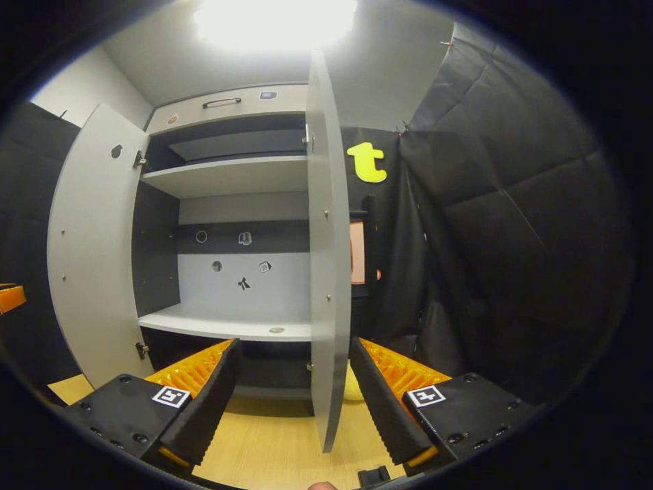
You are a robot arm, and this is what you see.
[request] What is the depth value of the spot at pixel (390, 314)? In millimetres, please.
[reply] about 991 mm
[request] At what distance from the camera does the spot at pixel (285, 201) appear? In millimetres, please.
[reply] about 756 mm
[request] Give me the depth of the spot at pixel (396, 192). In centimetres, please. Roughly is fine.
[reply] about 108 cm
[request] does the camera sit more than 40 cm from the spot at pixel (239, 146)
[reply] yes
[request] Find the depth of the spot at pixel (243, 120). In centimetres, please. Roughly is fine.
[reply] about 46 cm
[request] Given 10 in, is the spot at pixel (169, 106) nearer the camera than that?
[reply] no
